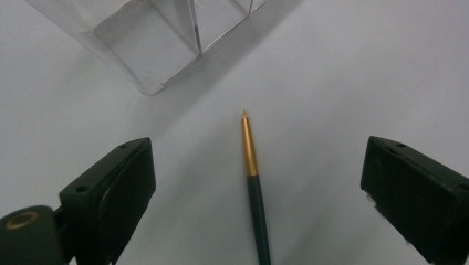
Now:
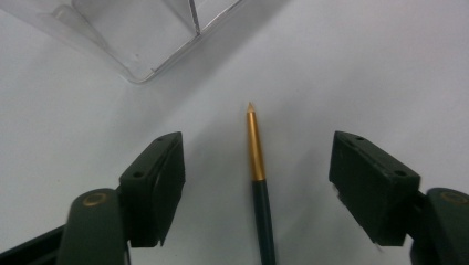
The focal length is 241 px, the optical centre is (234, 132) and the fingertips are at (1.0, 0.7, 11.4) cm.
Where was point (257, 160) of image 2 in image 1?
[251, 158]
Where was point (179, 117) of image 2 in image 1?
[184, 123]
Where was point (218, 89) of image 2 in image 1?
[217, 99]
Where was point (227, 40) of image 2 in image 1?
[224, 59]
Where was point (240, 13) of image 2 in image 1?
[235, 38]
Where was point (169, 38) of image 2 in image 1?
[176, 58]
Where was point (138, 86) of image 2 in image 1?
[149, 97]
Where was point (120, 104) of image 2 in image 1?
[133, 112]
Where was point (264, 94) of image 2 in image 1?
[256, 102]
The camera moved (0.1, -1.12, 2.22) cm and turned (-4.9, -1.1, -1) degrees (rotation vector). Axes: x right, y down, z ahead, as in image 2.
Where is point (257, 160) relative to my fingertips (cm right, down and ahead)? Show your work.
Match in image 1: (251, 158)
Lens distortion: small
Corrected for the turn = (251, 158) rotated by (4.9, 1.1, 1) degrees = (255, 138)
Shift in y = 138 - 160 = -22 px
Pixels from centre = 138 - 132 = 6 px
Depth = (focal length · move down - pixels from centre · move ahead) / shift = (241 · (-1.12) - 6 · 2.22) / (-22) = (-269.92 - 13.32) / (-22) = -283.24 / (-22) = 12.9 cm
Right of the camera = (x - centre x) · depth / focal length = (257 - 234) · 12.9 / 241 = 1.2 cm
Down from the camera = (y - centre y) · depth / focal length = (160 - 132) · 12.9 / 241 = 1.5 cm
Offset = (right, down, depth) - fingertips = (1.2, 1.5, 12.9) - (1.0, 0.7, 11.4) = (0.2, 0.8, 1.5) cm
Would the fingertips close on that exact spot? maybe
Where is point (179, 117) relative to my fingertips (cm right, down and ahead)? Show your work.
Match in image 1: (184, 123)
Lens distortion: small
Corrected for the turn = (184, 123) rotated by (4.9, 1.1, 1) degrees = (189, 101)
Shift in y = 101 - 117 = -16 px
Pixels from centre = 101 - 132 = -31 px
Depth = (focal length · move down - pixels from centre · move ahead) / shift = (241 · (-1.12) - (-31) · 2.22) / (-16) = (-269.92 - (-68.82)) / (-16) = -201.1 / (-16) = 12.6 cm
Right of the camera = (x - centre x) · depth / focal length = (179 - 234) · 12.6 / 241 = -2.9 cm
Down from the camera = (y - centre y) · depth / focal length = (117 - 132) · 12.6 / 241 = -0.8 cm
Offset = (right, down, depth) - fingertips = (-2.9, -0.8, 12.6) - (1.0, 0.7, 11.4) = (-3.9, -1.5, 1.2) cm
Would the fingertips close on that exact spot? no
